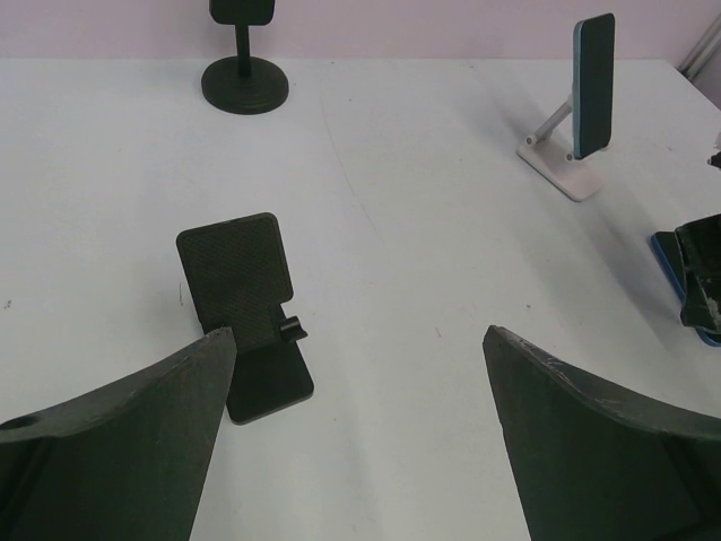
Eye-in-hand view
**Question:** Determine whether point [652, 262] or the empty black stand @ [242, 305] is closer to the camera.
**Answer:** empty black stand @ [242, 305]

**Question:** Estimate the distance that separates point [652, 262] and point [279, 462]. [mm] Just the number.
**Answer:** 468

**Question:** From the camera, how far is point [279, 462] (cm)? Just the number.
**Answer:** 33.8

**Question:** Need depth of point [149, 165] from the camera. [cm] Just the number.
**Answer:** 49.2

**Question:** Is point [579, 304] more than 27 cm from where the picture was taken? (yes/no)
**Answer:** yes

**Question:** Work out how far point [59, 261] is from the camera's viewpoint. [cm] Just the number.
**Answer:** 41.0

